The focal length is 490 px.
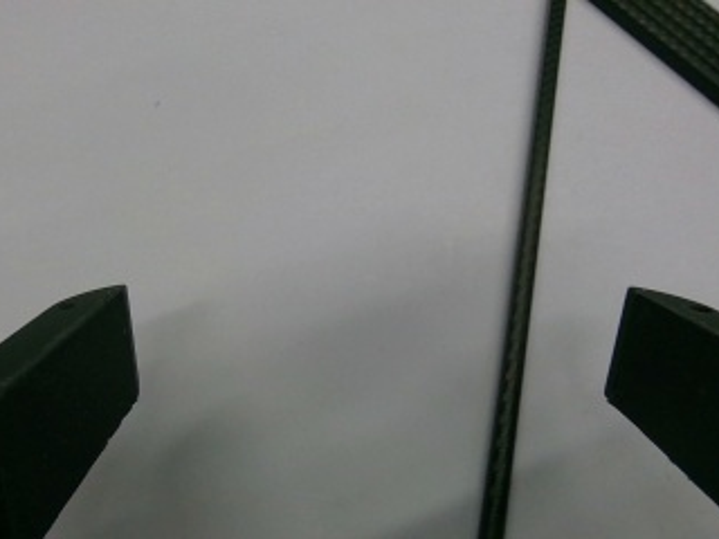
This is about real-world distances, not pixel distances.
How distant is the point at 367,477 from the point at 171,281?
7.0cm

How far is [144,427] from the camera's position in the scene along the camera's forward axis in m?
0.110

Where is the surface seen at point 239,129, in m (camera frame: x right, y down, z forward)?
(-0.038, -0.044, 0.152)

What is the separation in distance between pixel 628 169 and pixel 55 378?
155 mm

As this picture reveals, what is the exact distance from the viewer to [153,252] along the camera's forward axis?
13.1 cm

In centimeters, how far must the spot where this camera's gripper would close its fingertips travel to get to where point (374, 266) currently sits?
1.9

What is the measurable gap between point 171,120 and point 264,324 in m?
0.078

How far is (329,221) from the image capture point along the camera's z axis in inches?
5.39

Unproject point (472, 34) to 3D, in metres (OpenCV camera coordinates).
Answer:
(0.040, -0.084, 0.176)

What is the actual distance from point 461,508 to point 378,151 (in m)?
0.099

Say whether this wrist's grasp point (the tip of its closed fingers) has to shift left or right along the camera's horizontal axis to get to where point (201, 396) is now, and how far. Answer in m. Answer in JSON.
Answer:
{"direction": "left", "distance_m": 0.040}

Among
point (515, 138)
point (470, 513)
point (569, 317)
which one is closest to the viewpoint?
point (470, 513)

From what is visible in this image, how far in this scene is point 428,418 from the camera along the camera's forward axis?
11.4 cm

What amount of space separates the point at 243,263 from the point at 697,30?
6.88 inches

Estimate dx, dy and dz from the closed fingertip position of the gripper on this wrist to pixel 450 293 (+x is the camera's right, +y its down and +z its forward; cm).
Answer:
(2.1, -0.1, 1.4)

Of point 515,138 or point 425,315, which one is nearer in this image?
point 425,315

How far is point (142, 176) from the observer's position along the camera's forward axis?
0.466 ft

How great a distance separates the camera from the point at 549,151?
0.151 meters

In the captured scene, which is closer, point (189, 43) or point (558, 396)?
point (558, 396)

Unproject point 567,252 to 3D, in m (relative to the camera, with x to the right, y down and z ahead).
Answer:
(0.056, -0.005, 0.135)

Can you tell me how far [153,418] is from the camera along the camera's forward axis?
11.1 cm

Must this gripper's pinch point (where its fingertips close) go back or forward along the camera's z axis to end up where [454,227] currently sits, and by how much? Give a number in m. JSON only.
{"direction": "forward", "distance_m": 0.023}

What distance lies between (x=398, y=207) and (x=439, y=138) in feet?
0.097

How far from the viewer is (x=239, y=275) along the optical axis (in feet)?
0.421

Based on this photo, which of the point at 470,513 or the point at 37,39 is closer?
the point at 470,513

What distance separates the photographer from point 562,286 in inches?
5.13

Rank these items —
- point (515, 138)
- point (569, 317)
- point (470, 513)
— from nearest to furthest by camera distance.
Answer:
point (470, 513)
point (569, 317)
point (515, 138)
